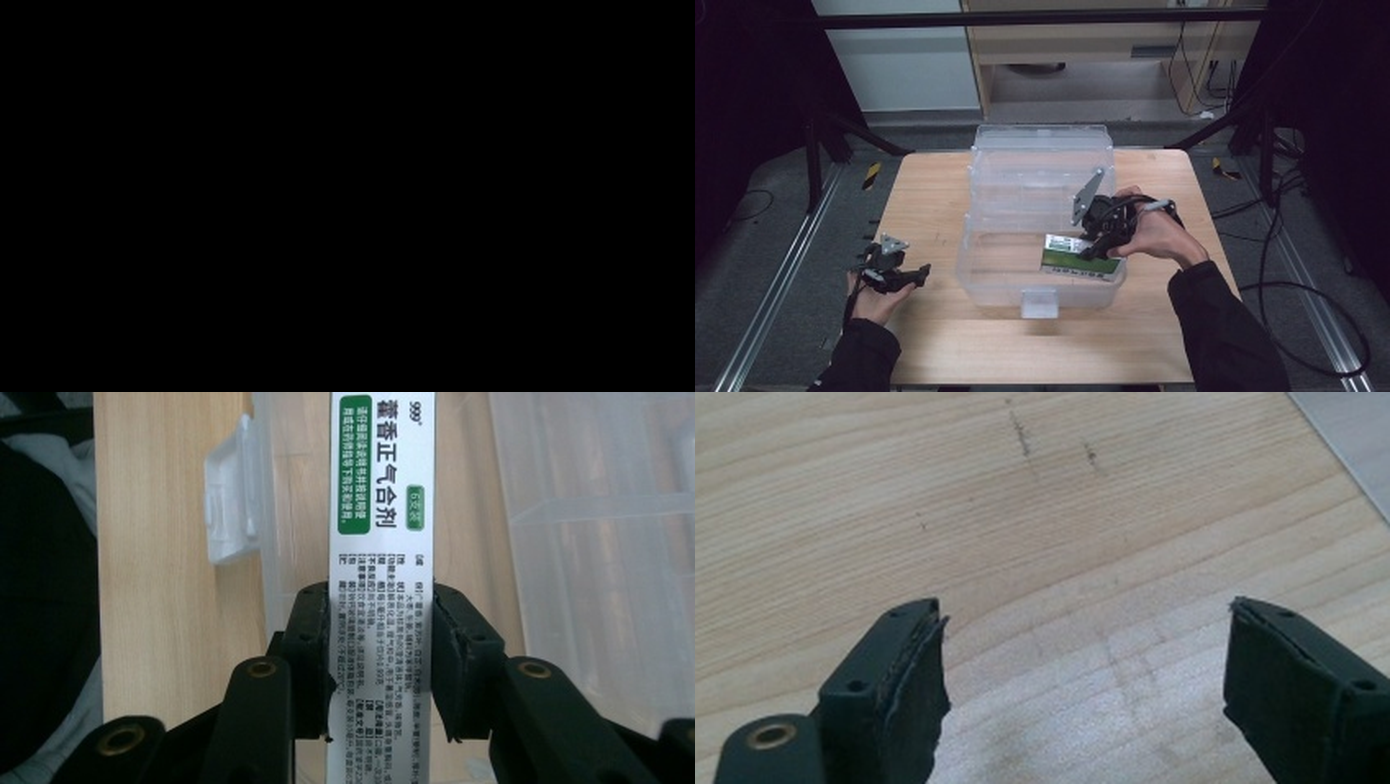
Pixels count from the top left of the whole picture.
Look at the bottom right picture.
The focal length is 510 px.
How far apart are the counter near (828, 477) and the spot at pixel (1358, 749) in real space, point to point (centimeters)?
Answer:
18.0 cm.
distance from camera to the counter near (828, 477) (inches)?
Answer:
7.3 in.
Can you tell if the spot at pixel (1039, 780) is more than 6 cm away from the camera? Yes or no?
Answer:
Yes.
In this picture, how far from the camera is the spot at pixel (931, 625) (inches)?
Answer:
3.6 in.
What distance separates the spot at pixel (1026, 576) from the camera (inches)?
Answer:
6.4 in.
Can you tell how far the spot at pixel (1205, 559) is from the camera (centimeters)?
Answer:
15.9 cm.
